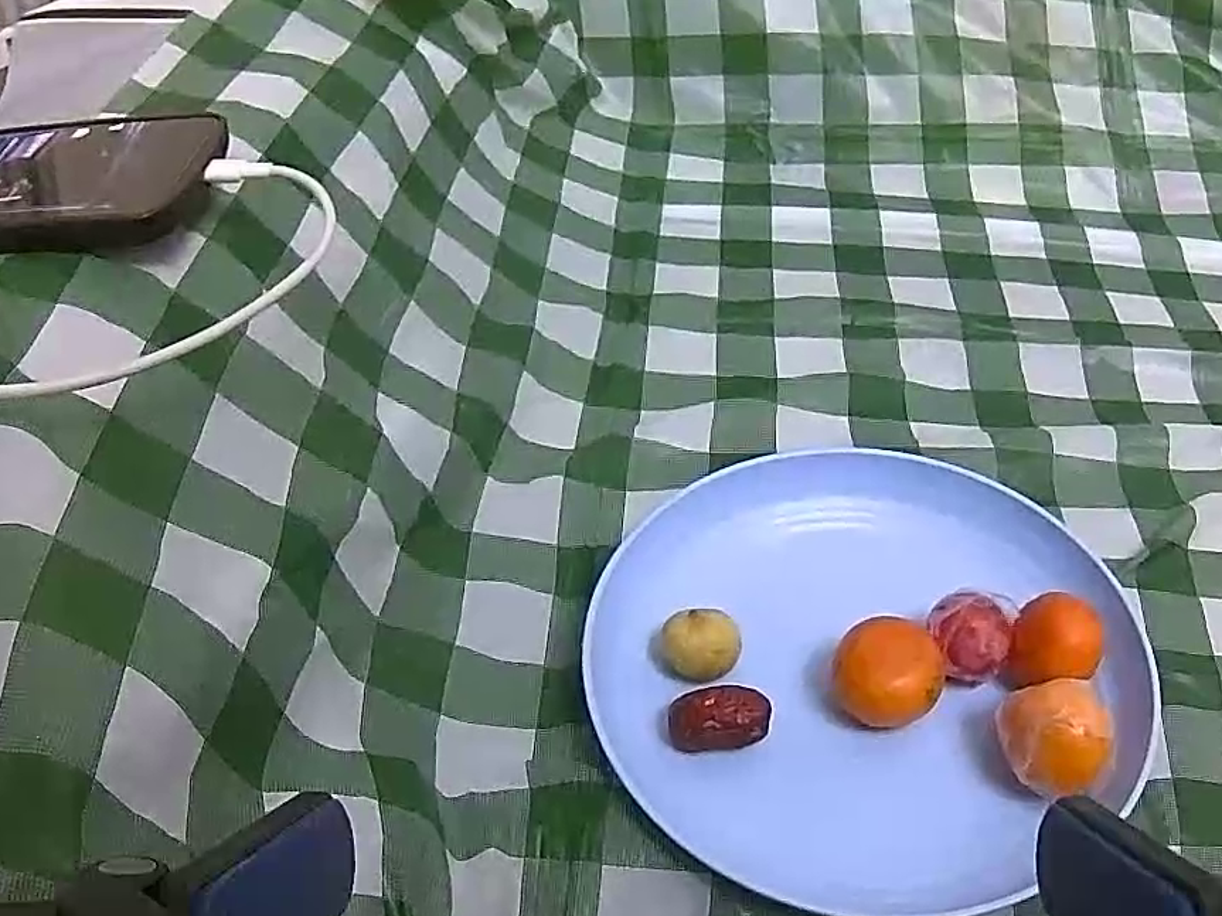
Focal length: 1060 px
Prompt: To drag the light blue plate @ (902, 827) across to the red fruit @ (973, 622), does it go up or down in the image?
A: up
B: down
Response: A

Prompt: In terms of the image's left and right, which way does the yellow-green fruit @ (698, 642) go to reach the light blue plate @ (902, 827)?
A: left
B: right
Response: B

Prompt: Which direction, right or left, gets the yellow-green fruit @ (698, 642) over to the orange @ (887, 680)?
A: right
B: left
Response: A

Prompt: Does the orange @ (887, 680) measure under 23mm across?
A: No
B: Yes
Response: A

